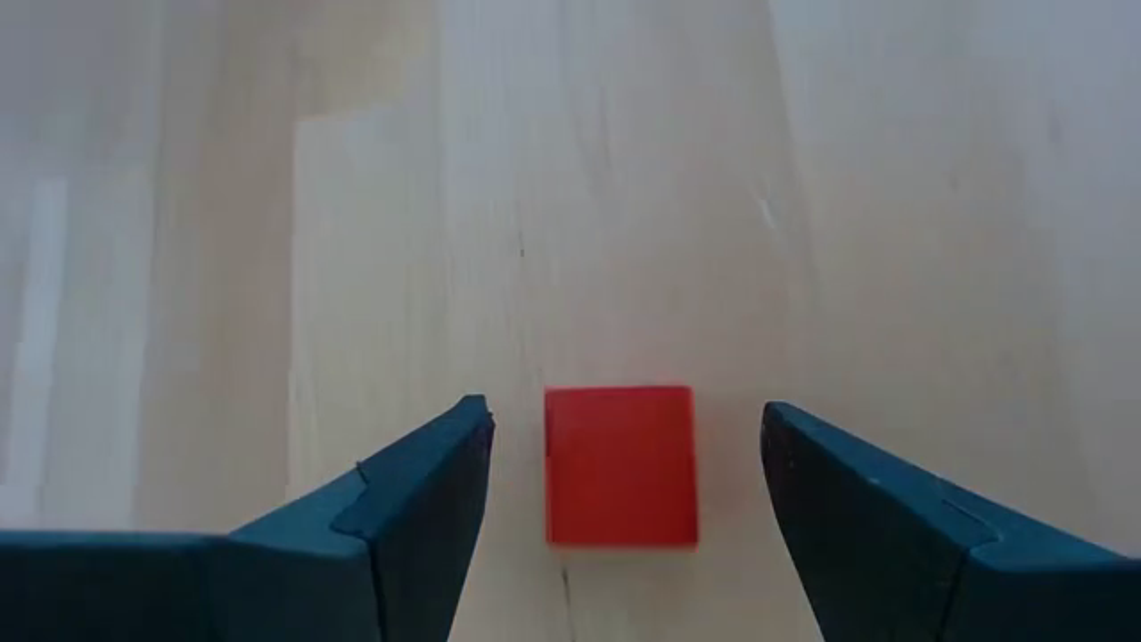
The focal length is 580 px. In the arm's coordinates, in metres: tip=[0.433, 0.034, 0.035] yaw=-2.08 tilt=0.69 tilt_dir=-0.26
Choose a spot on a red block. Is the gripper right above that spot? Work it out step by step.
Red block: at (623, 466)
Going straight down, the gripper lands at: (634, 434)
Gap right in the image ≈ -0.002 m
Gap up in the image ≈ -0.006 m
Image right, in the arm's axes = (cos(yaw), sin(yaw)) = (cos(-2.08), sin(-2.08)) = (-0.487, -0.873)
Image up, in the arm's axes = (-sin(yaw), cos(yaw)) = (0.873, -0.487)
Move = gap right * image right + gap up * image up = -0.002 * (-0.487, -0.873) + (-0.006) * (0.873, -0.487) = (-0.004, 0.005) m
Target = tip + move = (0.433, 0.034) + (-0.004, 0.005) = (0.429, 0.039) m
Distance to move = sqrt((-0.004)^2 + 0.005^2) = 0.006 m
Lined up (within 0.02 m)? 0.006 < 0.02, so yes
